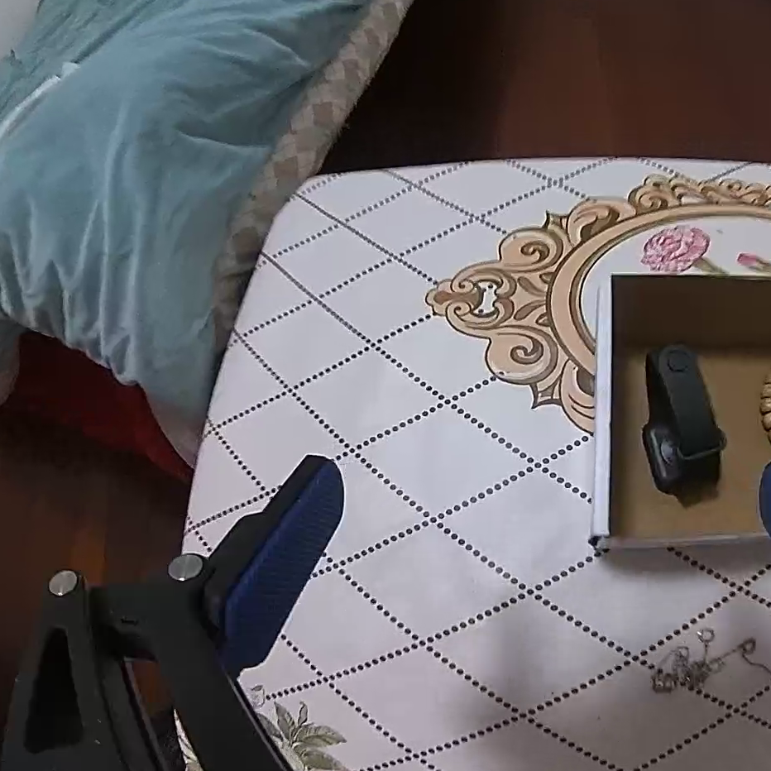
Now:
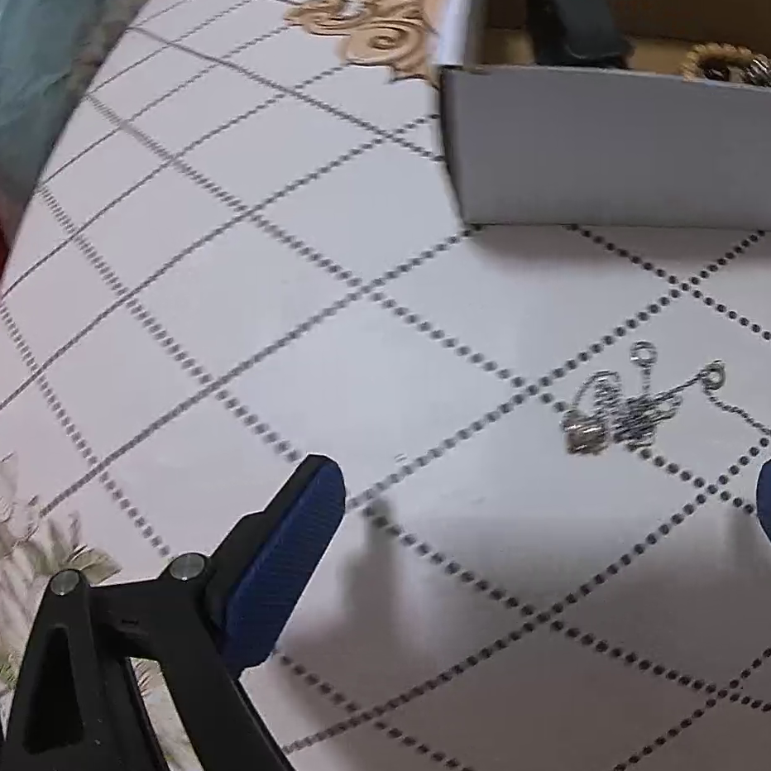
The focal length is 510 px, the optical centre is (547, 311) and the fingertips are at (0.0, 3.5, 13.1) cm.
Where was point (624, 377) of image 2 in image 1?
[692, 649]
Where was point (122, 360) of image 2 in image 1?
[341, 611]
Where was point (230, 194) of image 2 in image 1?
[413, 500]
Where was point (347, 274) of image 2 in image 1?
[516, 580]
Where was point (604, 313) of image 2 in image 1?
[685, 610]
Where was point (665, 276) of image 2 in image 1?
[728, 582]
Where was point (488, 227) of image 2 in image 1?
[612, 551]
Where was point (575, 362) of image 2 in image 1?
[663, 641]
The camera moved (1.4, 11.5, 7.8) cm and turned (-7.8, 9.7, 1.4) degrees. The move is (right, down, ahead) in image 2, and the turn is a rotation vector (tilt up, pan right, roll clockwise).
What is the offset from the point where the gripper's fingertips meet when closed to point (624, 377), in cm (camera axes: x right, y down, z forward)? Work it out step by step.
Match in image 1: (692, 649)
Lens distortion: too large to triangulate
Estimated depth ≈ 15.5 cm
Right of the camera = (x − centre x) × depth / focal length = (624 − 547) × 15.5 / 510 = 2.3 cm
Down from the camera = (y − centre y) × depth / focal length = (377 − 311) × 15.5 / 510 = 2.0 cm
Offset = (right, down, depth) − fingertips = (2.3, 2.0, 15.5) − (0.0, 3.5, 13.1) = (2.3, -1.5, 2.4) cm
Is that point where the fingertips would close? no
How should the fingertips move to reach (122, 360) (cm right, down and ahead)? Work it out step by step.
Match in image 1: (341, 611)
Lens distortion: too large to triangulate
Estimated depth ≈ 13.9 cm
Right of the camera ≈ -15.8 cm
Down from the camera ≈ 1.8 cm
Offset = (right, down, depth) − fingertips = (-15.8, 1.8, 13.9) − (0.0, 3.5, 13.1) = (-15.8, -1.7, 0.8) cm
Is that point where the fingertips would close? no
